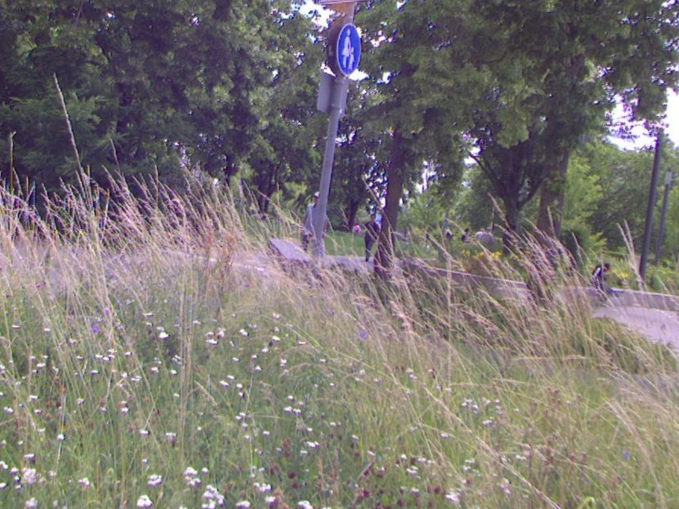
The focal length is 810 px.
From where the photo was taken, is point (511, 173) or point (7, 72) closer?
point (7, 72)

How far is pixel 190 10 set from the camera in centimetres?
1777

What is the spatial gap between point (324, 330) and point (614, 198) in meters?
75.8

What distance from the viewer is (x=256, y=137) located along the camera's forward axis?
19574mm

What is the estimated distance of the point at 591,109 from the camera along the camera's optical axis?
39.2 feet

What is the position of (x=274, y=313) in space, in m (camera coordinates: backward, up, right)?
(-5.76, -0.40, -0.47)

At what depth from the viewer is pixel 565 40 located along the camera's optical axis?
38.9 ft

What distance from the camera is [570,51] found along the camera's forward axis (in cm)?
1252

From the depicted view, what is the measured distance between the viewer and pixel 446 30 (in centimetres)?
1068

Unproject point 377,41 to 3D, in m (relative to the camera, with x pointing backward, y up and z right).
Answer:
(-13.32, 3.39, 0.61)

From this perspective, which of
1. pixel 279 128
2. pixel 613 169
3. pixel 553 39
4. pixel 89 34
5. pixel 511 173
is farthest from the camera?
pixel 613 169

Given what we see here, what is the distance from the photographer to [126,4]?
1725 centimetres

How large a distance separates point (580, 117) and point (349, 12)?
6357 mm

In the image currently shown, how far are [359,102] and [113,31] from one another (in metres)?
31.7

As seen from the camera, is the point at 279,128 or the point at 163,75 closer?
the point at 163,75

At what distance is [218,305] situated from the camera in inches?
221

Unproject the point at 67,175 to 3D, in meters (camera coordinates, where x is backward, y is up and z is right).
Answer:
(-15.66, 1.52, -5.49)

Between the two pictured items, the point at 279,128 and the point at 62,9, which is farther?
the point at 279,128

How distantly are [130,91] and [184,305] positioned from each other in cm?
1353

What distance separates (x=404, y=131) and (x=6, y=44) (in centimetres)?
879

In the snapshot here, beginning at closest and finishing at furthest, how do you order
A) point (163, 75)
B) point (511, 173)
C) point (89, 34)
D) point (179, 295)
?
point (179, 295)
point (89, 34)
point (163, 75)
point (511, 173)

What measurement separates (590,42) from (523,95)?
8.14 ft

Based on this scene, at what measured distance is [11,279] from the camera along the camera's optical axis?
484cm
